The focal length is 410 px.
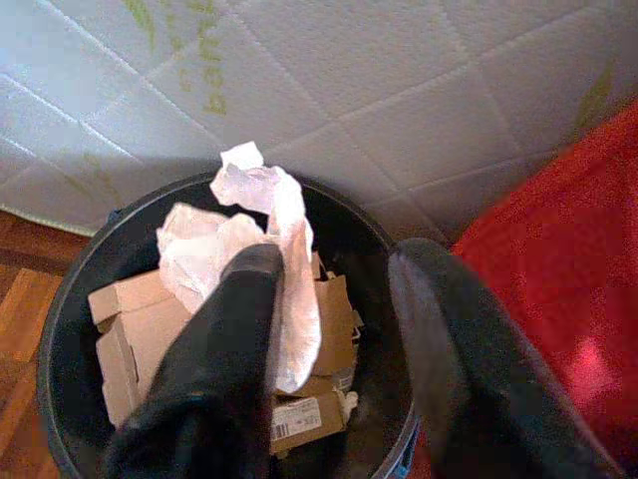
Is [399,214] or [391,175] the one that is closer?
[391,175]

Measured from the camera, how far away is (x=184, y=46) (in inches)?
10.77

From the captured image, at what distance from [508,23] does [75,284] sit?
35.7 centimetres

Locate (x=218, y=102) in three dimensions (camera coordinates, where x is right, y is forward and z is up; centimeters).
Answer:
(-7.7, 31.7, 10.7)

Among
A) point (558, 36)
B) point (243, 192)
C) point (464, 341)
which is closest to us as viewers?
point (464, 341)

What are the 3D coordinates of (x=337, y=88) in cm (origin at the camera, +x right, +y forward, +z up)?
(1.6, 28.3, 10.5)

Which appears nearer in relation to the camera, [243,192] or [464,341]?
[464,341]

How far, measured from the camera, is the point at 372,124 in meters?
0.309

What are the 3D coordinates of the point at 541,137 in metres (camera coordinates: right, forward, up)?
(0.166, 0.291, 0.073)

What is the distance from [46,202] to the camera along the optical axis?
564mm

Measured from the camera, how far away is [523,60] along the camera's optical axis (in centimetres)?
23.9

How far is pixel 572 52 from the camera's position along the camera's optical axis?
23.0cm

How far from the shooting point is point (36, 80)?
13.03 inches

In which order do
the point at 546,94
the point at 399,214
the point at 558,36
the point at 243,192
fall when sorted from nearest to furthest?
1. the point at 243,192
2. the point at 558,36
3. the point at 546,94
4. the point at 399,214

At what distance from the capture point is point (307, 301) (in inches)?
4.28

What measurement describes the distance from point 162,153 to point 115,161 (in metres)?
0.068

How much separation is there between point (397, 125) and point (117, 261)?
0.893 feet

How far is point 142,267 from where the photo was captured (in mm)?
389

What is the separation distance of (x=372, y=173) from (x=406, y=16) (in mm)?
152

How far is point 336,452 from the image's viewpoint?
357mm

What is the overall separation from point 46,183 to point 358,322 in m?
0.422

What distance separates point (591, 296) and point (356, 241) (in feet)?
0.641

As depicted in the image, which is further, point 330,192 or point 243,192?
point 330,192
